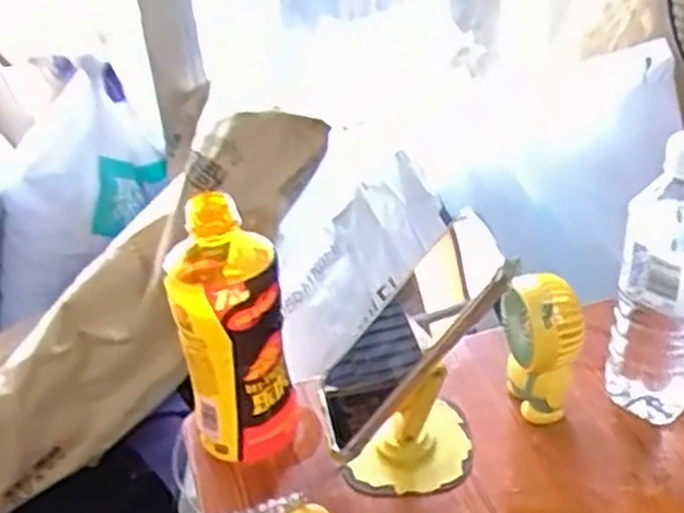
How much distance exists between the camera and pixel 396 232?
3.033 ft

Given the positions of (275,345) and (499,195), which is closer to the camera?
(275,345)

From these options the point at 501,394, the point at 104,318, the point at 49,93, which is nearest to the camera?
the point at 501,394

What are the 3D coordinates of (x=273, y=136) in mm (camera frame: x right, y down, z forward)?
(-73, -130, 874)

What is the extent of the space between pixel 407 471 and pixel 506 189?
570mm

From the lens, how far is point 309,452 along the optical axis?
0.578m

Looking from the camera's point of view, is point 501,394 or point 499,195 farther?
point 499,195

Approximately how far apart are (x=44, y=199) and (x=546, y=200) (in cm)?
72.9

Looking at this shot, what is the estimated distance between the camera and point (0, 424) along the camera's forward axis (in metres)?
0.781

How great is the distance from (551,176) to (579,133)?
0.233 feet

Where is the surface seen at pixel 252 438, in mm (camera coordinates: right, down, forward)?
(-60, 123, 555)

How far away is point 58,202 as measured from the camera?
1227 mm

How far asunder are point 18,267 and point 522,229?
2.483 ft

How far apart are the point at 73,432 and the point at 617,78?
0.813 meters

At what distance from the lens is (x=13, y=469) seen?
32.35 inches

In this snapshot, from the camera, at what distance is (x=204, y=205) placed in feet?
1.610

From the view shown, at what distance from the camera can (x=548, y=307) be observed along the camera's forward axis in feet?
1.687

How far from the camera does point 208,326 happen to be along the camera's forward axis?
1.651 ft

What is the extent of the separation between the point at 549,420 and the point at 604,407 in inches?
1.71

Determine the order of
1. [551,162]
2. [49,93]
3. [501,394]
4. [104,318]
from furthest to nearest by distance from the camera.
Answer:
[49,93] → [551,162] → [104,318] → [501,394]

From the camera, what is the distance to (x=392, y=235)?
917 mm

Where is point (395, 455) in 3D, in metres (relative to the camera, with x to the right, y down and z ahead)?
(0.038, 0.138, 0.556)

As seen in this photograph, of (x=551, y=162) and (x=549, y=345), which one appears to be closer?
(x=549, y=345)
